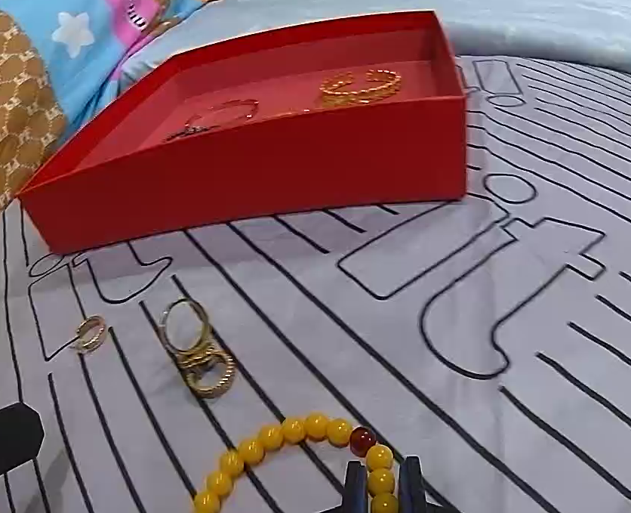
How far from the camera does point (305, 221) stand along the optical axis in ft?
0.71

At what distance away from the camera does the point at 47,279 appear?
9.64 inches

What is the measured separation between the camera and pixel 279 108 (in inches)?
13.74

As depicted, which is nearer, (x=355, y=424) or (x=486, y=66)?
(x=355, y=424)

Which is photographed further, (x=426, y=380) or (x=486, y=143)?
(x=486, y=143)

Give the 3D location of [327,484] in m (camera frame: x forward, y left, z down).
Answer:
(0.121, -0.002, 0.064)

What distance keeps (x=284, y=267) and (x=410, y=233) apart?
0.05 meters

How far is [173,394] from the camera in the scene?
15.9 centimetres

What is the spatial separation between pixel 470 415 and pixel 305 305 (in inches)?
2.95

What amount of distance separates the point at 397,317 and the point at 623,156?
0.573 ft

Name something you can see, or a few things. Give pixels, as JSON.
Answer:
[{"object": "yellow bead bracelet", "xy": [269, 440]}]

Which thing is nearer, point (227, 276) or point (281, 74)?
point (227, 276)

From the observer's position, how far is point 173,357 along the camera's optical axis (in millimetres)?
172

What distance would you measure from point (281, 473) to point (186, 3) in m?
0.85

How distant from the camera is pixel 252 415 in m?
0.14

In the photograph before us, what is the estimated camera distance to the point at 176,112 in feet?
1.34

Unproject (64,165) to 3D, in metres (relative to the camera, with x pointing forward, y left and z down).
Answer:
(0.273, 0.164, -0.067)

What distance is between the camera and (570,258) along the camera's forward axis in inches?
6.51
